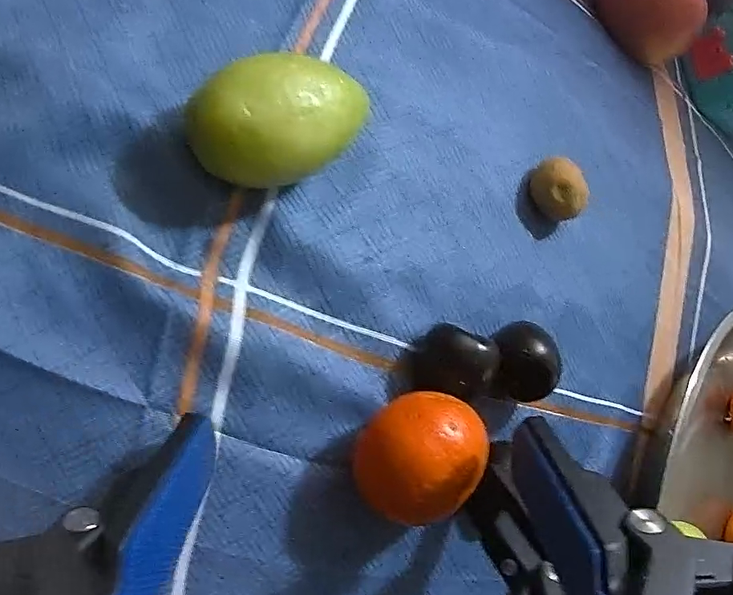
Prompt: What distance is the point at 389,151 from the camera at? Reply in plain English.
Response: Maybe 0.165 m.

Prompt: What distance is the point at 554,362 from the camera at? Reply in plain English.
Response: Maybe 0.157 m.

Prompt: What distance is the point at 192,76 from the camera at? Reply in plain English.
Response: Maybe 0.137 m.

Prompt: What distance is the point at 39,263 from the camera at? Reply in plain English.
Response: Maybe 0.113 m.

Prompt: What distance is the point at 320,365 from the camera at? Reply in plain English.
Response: Maybe 0.144 m.

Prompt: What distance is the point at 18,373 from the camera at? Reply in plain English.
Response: Maybe 0.107 m.

